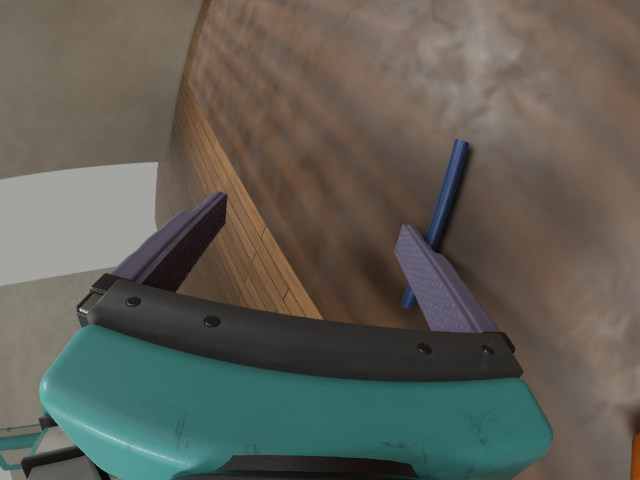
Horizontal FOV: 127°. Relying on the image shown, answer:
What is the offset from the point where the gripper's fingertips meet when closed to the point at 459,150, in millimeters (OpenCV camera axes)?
(93, -45, -44)

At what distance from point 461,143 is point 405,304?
0.410ft

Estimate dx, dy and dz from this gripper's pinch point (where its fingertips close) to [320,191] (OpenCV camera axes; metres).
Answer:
(0.005, -0.037, 0.080)

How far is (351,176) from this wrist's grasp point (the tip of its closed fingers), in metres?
0.07

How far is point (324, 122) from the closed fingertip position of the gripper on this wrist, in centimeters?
12.1

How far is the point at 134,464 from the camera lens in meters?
0.04

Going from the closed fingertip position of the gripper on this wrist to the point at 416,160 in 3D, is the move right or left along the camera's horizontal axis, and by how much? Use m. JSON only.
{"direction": "right", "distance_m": 0.076}

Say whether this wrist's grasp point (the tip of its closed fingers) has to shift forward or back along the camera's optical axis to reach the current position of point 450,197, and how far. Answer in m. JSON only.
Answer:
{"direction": "back", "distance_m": 0.031}

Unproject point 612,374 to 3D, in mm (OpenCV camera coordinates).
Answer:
(180, 83, 98)

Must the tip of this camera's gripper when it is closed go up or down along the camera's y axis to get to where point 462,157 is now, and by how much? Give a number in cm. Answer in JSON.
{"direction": "up", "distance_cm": 4.1}

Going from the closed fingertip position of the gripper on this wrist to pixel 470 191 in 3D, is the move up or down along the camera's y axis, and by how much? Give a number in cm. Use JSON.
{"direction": "up", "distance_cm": 2.0}

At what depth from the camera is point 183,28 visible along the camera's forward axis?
2.99 m

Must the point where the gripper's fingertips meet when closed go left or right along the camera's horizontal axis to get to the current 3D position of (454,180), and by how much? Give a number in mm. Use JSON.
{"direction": "right", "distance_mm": 92}

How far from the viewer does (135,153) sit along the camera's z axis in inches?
159.46

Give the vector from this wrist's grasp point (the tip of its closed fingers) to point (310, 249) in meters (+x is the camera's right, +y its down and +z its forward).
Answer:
(-0.006, 0.022, 0.106)

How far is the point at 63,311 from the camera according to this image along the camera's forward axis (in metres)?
5.12

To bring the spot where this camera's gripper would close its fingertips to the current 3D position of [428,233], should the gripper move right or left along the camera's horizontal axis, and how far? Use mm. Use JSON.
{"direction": "right", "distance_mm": 80}

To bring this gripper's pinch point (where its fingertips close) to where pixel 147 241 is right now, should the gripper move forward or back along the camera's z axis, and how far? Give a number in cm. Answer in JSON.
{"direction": "back", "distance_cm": 9.2}
